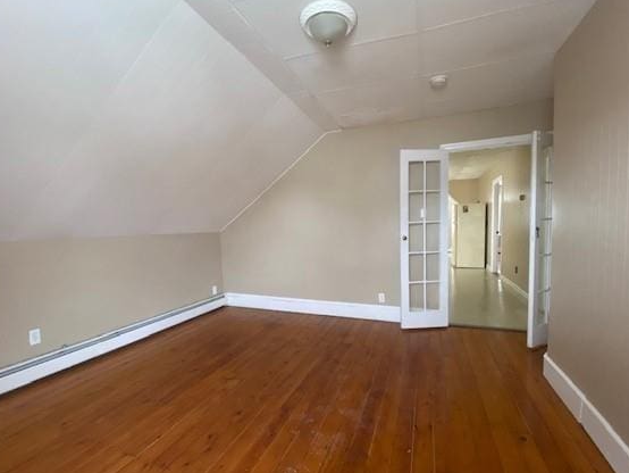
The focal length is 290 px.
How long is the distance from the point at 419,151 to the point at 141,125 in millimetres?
2727

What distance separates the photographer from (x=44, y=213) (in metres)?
2.31

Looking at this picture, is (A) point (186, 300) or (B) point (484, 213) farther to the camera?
(B) point (484, 213)

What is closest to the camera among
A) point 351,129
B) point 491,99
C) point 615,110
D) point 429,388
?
point 615,110

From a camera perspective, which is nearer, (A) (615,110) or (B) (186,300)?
(A) (615,110)

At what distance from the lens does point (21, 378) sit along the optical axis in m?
2.37

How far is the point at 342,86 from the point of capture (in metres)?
2.67

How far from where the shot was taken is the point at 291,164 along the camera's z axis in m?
4.04

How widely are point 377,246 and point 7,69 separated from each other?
3.32 m

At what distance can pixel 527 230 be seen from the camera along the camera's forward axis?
14.3ft

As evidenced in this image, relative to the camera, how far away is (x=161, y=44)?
1804 mm

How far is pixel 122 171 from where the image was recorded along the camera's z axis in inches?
94.4

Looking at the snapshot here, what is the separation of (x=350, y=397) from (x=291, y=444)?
1.96ft

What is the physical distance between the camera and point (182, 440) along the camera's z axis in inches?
68.3

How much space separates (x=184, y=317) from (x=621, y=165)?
14.0 feet

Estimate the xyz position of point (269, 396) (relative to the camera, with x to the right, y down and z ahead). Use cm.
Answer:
(-33, 119, 217)

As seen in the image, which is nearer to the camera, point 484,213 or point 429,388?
point 429,388

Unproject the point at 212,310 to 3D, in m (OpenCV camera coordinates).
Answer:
(-1.49, 1.09, 4.32)

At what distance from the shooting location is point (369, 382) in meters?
2.32

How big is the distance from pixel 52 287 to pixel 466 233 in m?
8.03

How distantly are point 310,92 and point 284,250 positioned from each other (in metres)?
2.13

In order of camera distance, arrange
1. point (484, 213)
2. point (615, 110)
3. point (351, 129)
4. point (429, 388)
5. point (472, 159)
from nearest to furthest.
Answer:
1. point (615, 110)
2. point (429, 388)
3. point (351, 129)
4. point (472, 159)
5. point (484, 213)

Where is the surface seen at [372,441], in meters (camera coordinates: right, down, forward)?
(0.34, 1.18, 1.67)
